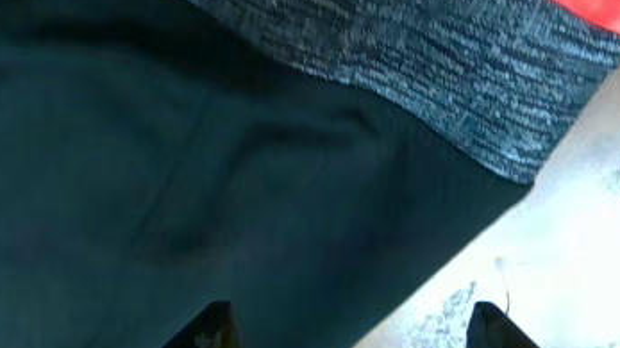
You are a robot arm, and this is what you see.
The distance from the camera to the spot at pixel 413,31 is 0.125 meters.
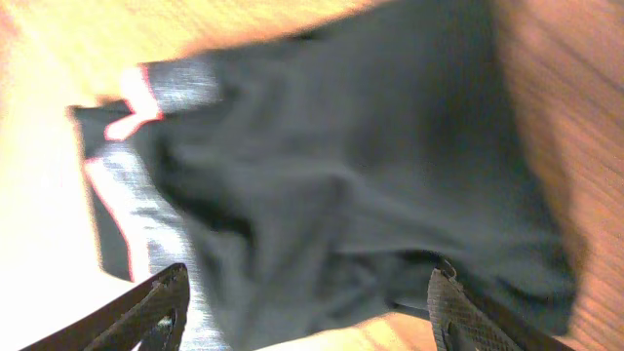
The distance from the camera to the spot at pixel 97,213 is 0.251 meters.
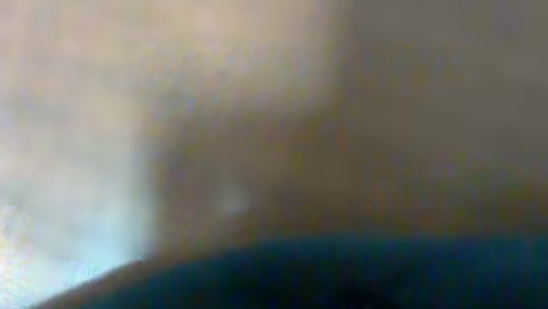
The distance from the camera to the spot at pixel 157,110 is 0.100 meters.
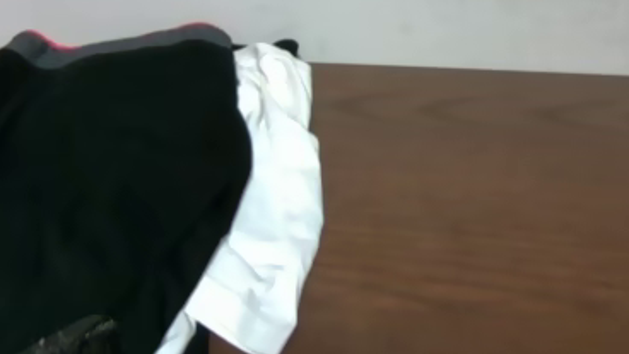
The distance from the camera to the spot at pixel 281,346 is 0.303 meters.
